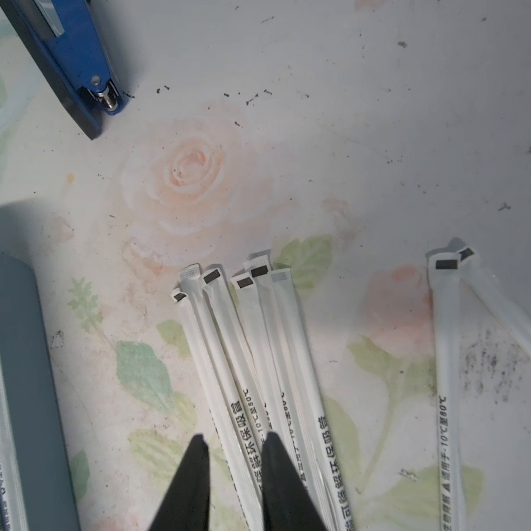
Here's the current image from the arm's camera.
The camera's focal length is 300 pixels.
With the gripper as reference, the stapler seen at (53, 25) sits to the left.
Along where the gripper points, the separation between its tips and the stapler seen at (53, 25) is 0.178 m.
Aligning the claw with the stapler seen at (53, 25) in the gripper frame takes 0.115 m left and 0.137 m up.
